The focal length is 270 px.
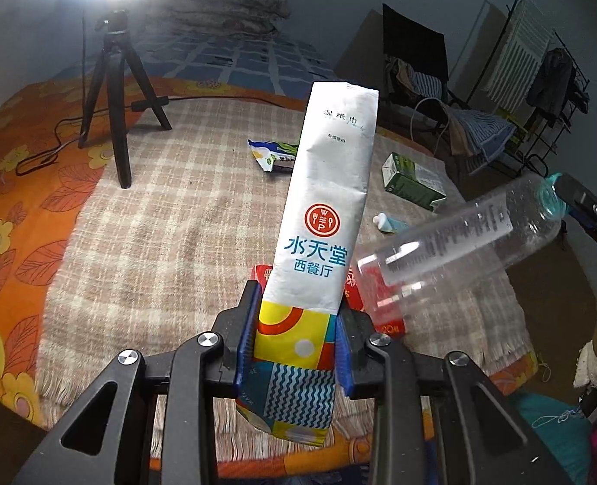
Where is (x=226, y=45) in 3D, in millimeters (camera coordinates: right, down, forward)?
(-301, -816, 862)

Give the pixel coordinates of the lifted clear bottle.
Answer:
(456, 247)

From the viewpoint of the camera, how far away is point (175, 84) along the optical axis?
0.458m

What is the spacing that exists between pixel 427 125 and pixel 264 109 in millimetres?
1874

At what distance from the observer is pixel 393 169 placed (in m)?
0.398

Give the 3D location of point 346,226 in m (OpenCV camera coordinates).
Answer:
(0.020, -0.006, 0.108)

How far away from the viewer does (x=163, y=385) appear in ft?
0.212

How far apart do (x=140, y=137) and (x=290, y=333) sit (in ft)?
1.181

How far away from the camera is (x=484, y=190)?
1446 millimetres

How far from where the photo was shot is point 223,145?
35.1cm

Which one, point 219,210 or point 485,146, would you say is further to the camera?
point 485,146

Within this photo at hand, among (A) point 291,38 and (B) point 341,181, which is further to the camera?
(A) point 291,38

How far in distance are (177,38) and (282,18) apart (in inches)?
20.92

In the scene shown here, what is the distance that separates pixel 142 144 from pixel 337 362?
36.2cm

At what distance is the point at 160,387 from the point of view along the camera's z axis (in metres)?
0.064

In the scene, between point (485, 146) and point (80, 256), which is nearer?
point (80, 256)

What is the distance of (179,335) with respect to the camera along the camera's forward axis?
0.625 feet

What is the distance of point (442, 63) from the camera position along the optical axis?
1292mm

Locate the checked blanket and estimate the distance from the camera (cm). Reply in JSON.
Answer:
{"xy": [187, 216], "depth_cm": 26.1}
